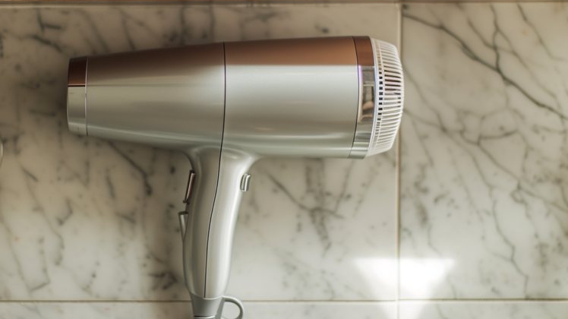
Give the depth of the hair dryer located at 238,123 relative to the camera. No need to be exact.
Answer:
The camera sees the hair dryer located at 238,123 at a depth of 37 centimeters.
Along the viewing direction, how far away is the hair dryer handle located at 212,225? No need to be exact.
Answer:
Measured from the camera, the hair dryer handle located at 212,225 is 40 centimeters away.
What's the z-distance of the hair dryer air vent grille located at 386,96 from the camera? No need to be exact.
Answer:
Seen from the camera, the hair dryer air vent grille located at 386,96 lies at a depth of 37 centimeters.
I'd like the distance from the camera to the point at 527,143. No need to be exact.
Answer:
The range from the camera to the point at 527,143 is 45 centimeters.
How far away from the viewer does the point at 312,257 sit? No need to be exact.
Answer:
Relative to the camera, the point at 312,257 sits at a depth of 44 centimeters.
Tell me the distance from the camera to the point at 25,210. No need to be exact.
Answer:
The camera sees the point at 25,210 at a depth of 44 centimeters.
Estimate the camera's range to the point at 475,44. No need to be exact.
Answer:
The point at 475,44 sits 44 centimeters from the camera.
